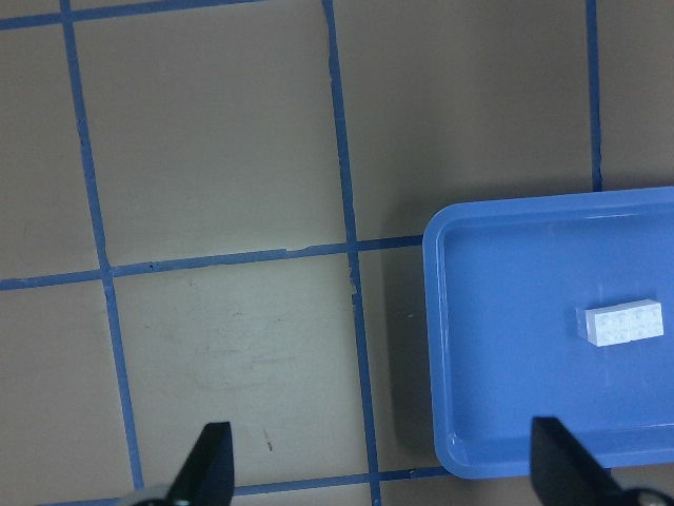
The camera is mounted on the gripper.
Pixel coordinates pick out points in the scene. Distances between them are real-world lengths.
distance from the spot at pixel (98, 85) to the spot at pixel (458, 353) is roughly 0.430 m
The camera is separated from the spot at pixel (85, 168) by 0.465 m.
Measured from the camera, the spot at pixel (209, 63) is 0.455 m away.
In this image, the depth of the spot at pixel (458, 353) is roughly 0.486 m.
The spot at pixel (609, 260) appears at a camera distance of 0.477 m.
